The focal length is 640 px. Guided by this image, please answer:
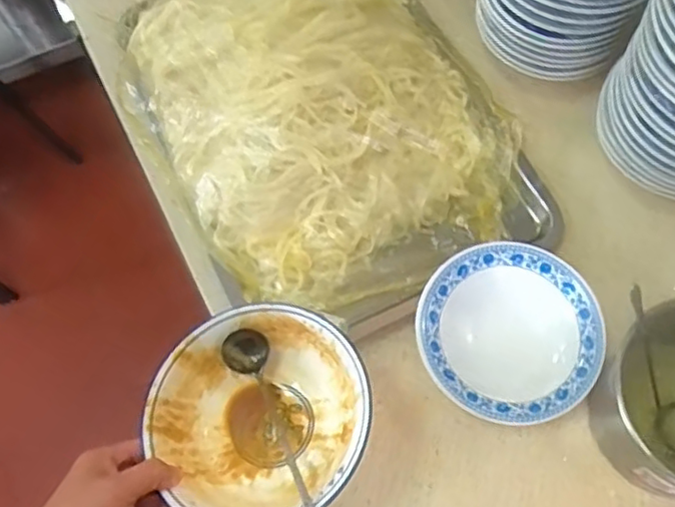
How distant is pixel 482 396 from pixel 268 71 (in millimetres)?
364

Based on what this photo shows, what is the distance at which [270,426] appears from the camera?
49.5 cm

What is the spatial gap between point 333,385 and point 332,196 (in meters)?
0.205

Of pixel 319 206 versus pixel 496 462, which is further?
pixel 319 206

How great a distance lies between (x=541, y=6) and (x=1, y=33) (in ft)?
4.498

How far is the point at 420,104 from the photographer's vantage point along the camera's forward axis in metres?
0.663

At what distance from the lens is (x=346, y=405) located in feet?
1.560

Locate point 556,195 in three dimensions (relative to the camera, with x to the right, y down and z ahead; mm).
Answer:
(231, -61, 659)

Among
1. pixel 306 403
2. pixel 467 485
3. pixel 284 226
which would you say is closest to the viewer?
pixel 306 403

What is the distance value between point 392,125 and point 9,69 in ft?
4.195

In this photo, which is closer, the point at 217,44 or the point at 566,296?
the point at 566,296

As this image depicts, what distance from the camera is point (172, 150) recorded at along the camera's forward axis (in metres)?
0.671

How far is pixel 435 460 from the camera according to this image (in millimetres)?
567

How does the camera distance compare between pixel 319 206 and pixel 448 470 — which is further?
pixel 319 206

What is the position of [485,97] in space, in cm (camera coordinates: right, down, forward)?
(16.0, -16.8, 68.4)

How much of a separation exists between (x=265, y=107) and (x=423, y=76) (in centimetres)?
16.9

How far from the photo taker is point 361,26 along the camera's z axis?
2.184 feet

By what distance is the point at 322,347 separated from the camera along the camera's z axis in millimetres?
490

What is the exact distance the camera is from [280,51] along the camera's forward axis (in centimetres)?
63.7

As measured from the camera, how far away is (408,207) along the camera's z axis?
63.8cm

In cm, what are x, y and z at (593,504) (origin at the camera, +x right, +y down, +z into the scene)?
(22.3, 21.9, 53.9)

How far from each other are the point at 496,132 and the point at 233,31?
28.9cm

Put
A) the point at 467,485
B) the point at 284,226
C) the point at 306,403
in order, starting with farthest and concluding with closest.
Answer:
the point at 284,226 > the point at 467,485 > the point at 306,403
